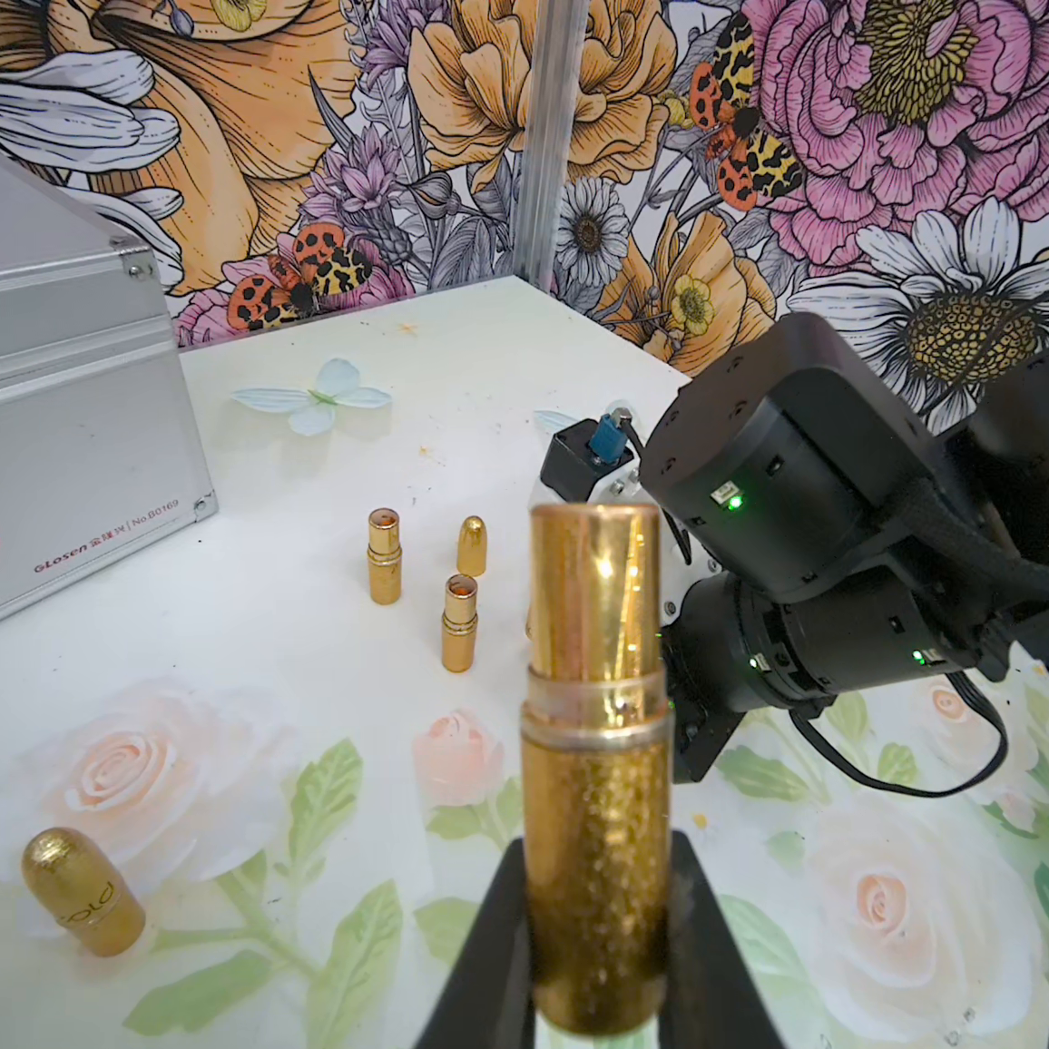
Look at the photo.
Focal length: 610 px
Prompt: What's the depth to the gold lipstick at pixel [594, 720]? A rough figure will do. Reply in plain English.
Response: The depth is 7 cm.

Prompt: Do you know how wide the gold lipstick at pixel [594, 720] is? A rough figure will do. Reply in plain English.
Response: Somewhere near 2 cm.

